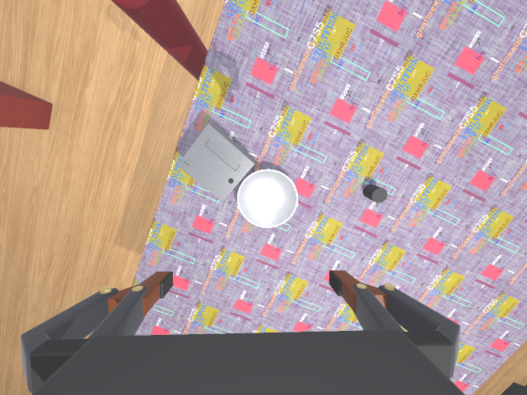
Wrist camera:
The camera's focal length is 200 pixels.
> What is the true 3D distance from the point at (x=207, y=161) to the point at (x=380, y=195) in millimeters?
329
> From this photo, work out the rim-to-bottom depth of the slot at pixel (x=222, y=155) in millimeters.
4
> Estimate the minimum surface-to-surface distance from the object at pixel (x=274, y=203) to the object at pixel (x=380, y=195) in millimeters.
141
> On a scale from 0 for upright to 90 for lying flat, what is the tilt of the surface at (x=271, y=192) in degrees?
90
